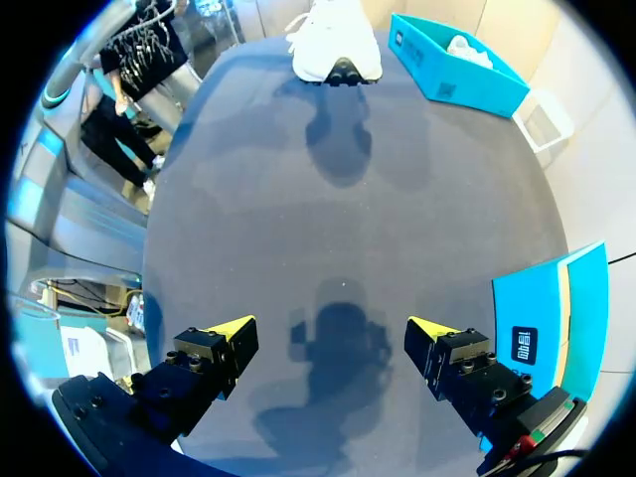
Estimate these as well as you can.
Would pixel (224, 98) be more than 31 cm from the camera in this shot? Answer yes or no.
Yes
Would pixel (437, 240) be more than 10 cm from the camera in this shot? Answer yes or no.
Yes
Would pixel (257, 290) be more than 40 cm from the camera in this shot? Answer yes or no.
No
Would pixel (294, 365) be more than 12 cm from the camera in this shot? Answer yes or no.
Yes
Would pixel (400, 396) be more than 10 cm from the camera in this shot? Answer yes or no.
Yes
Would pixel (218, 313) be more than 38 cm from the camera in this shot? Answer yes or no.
No
